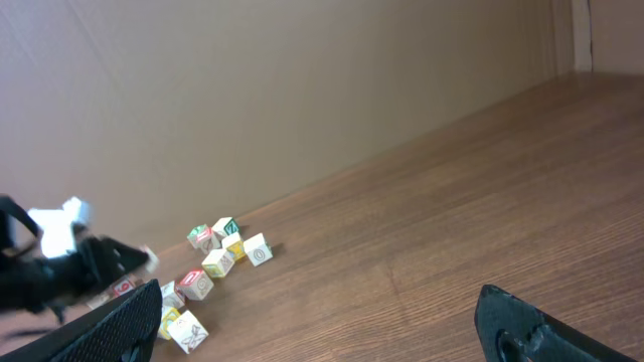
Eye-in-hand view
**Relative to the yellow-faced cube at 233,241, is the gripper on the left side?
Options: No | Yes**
No

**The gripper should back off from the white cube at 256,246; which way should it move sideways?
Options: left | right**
right

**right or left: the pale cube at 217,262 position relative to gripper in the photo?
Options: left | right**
left

